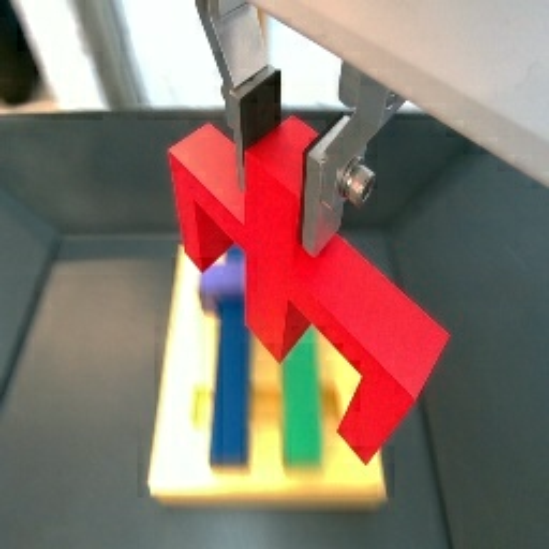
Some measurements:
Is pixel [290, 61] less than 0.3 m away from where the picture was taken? No.
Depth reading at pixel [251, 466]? 0.332 m.
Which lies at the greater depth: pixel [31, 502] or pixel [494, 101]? Pixel [31, 502].
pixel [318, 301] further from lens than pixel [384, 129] No.
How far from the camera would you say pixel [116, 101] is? 0.505 m.
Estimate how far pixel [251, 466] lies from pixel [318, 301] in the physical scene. 0.234 m.
